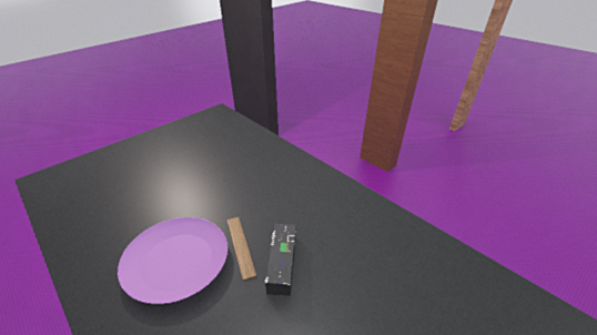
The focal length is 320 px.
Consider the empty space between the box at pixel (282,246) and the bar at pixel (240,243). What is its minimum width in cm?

2.6 cm

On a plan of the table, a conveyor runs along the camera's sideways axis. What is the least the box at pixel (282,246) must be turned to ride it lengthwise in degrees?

87 degrees

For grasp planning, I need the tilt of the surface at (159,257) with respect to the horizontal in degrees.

0 degrees

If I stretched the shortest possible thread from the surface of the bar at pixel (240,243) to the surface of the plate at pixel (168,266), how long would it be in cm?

2.3 cm

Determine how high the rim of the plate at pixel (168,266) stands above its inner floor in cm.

2.1 cm

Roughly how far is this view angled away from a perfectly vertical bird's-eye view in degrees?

54 degrees

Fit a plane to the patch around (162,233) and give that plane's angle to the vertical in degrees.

64 degrees

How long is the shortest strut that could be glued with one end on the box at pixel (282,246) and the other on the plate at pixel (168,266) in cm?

9.2 cm

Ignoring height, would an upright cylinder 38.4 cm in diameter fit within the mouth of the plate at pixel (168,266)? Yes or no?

no

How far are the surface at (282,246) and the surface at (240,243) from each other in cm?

11.2 cm

